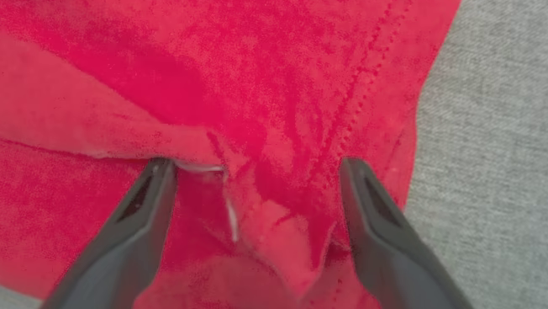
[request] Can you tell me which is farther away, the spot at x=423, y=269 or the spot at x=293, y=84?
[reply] The spot at x=293, y=84
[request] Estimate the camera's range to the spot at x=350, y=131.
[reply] About 12.1 cm
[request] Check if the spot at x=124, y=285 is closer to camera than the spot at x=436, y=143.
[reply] Yes
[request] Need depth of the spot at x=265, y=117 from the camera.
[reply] About 12.5 cm
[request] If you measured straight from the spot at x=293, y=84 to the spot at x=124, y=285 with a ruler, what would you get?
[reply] About 7.5 cm
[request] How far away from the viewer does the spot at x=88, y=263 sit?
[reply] About 7.0 cm
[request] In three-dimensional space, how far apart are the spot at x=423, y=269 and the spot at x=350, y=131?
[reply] About 5.4 cm
